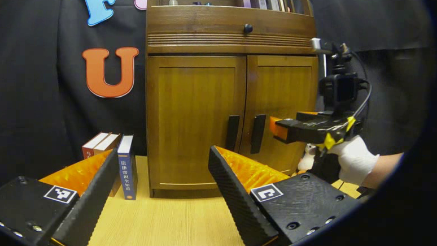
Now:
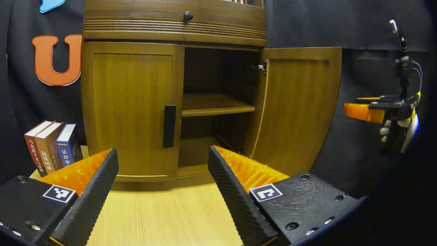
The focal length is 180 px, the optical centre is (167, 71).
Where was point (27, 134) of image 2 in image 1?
[84, 146]
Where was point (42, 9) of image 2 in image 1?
[90, 22]
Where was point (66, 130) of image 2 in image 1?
[125, 142]
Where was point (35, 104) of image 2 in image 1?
[86, 116]
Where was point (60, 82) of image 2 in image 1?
[112, 94]
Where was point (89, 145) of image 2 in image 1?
[149, 156]
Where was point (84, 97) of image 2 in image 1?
[148, 110]
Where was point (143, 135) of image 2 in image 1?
[205, 145]
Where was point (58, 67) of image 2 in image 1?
[110, 79]
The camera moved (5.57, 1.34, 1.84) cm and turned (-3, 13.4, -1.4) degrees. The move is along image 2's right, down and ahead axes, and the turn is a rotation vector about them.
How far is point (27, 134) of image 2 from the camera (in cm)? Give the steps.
Match in image 1: (84, 146)
Lens distortion: too large to triangulate
Depth by eye ≈ 37.3 cm
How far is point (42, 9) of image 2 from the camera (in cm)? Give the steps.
Match in image 1: (90, 22)
Lens distortion: too large to triangulate
Depth by eye ≈ 72.1 cm
